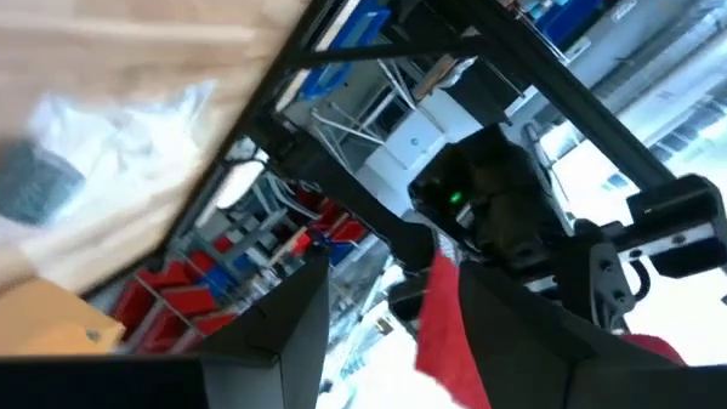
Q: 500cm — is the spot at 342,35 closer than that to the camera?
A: Yes
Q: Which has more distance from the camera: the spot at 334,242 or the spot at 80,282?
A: I'd go with the spot at 334,242.
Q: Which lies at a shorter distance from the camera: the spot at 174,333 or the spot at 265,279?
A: The spot at 174,333, by the look of it.
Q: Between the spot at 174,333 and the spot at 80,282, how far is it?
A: They're about 282cm apart.
